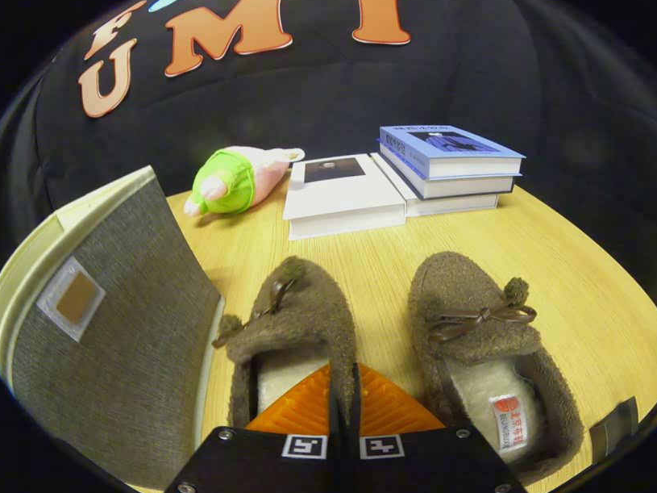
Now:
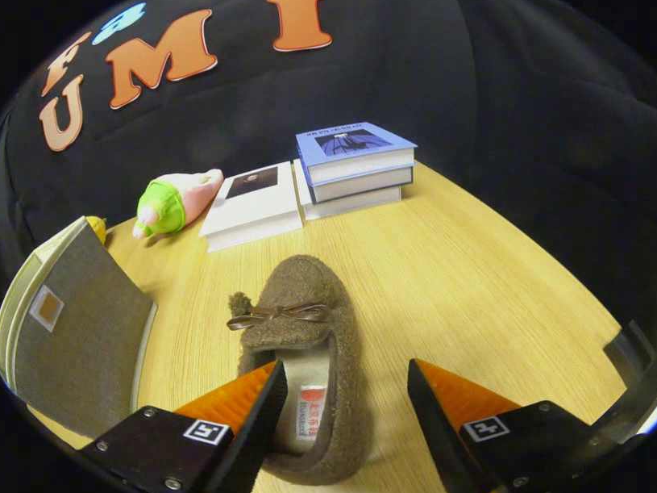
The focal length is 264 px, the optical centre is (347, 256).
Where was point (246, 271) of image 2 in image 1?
[348, 266]
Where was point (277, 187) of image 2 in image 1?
[367, 177]
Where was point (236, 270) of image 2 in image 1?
[334, 264]
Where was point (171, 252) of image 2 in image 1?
[233, 235]
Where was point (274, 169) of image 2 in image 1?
[351, 159]
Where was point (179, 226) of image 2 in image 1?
[243, 206]
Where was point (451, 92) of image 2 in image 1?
[517, 107]
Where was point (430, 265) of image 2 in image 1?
[545, 274]
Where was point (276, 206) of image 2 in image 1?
[375, 197]
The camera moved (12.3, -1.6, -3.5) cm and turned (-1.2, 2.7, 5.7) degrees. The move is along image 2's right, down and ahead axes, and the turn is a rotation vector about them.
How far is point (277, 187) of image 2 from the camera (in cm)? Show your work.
In image 1: (367, 177)
Lens distortion: too large to triangulate
Depth by eye ≈ 45.0 cm
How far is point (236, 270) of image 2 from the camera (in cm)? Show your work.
In image 1: (334, 264)
Lens distortion: too large to triangulate
Depth by eye ≈ 33.8 cm
